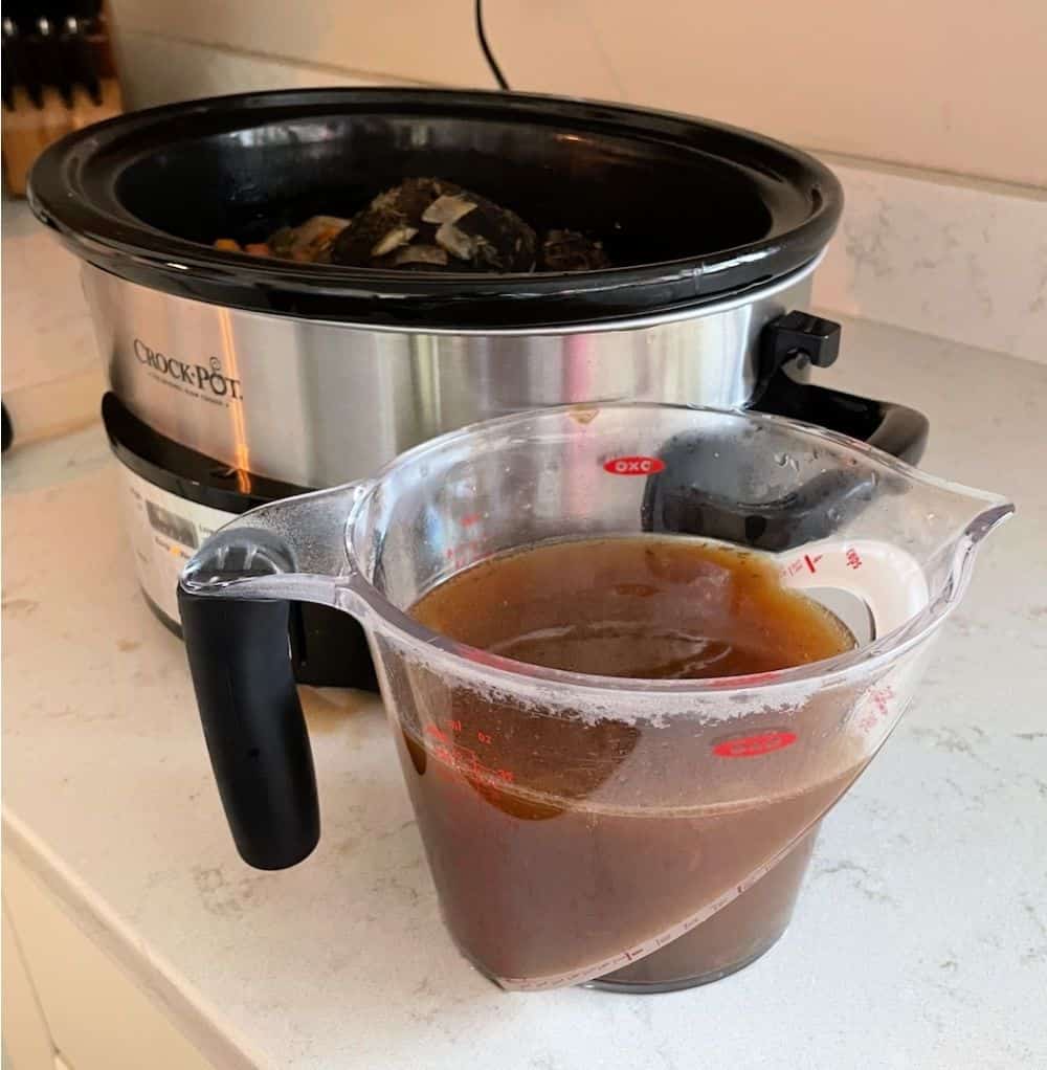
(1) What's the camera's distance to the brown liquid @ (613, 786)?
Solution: Roughly 43.8 centimetres.
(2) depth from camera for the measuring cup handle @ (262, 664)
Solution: Roughly 46.7 centimetres.
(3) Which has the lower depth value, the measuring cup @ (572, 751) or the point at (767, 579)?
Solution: The measuring cup @ (572, 751).
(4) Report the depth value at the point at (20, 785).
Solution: Roughly 56.8 centimetres.
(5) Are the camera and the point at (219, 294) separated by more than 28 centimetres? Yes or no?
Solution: Yes.
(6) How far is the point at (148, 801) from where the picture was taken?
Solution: Roughly 56.0 centimetres.
